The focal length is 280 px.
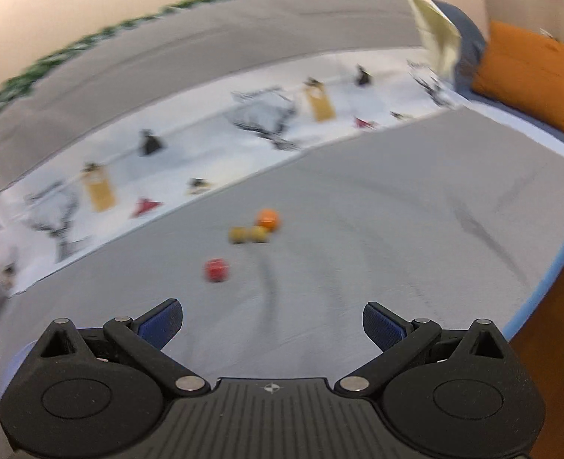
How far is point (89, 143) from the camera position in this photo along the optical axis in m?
0.542

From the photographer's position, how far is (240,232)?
45.7 cm

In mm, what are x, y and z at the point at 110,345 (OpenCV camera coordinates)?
(-53, 36, 70)

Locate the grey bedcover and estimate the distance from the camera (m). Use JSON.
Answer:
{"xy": [388, 218], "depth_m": 0.422}

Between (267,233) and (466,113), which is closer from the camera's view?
(267,233)

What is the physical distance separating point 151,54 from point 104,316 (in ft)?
1.960

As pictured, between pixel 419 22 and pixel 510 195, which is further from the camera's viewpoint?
pixel 419 22

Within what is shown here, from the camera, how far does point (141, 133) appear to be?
584mm

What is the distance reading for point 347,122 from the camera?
2.450ft

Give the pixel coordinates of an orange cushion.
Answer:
(529, 69)

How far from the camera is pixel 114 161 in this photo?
58.0 cm

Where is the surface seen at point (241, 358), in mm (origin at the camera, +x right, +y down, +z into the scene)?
(-44, 141, 282)

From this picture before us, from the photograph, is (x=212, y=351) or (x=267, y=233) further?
(x=267, y=233)

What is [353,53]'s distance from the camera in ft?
2.267

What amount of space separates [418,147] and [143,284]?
0.655 m

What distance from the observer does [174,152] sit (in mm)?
628

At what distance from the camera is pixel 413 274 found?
0.328m

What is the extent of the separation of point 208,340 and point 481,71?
1346 mm

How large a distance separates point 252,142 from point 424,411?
0.701 metres
